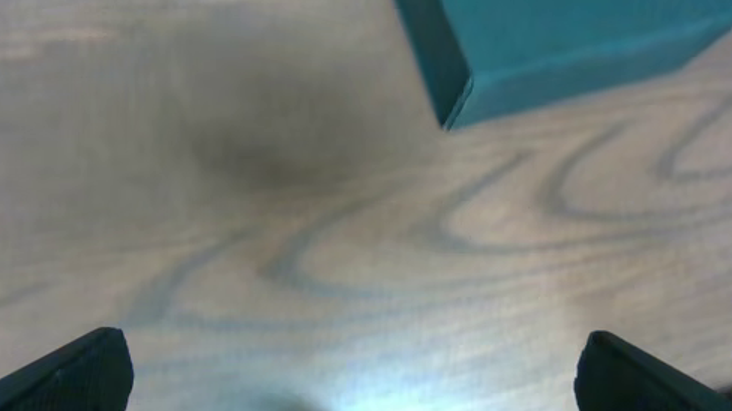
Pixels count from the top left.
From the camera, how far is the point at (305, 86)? It's 0.373 m away.
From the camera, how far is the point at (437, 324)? It's 0.340 m away.
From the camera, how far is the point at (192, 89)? It's 0.364 m away.
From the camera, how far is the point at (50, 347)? It's 0.315 m away.
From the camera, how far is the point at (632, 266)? It's 0.362 m away.
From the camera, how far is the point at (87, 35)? It's 0.367 m away.
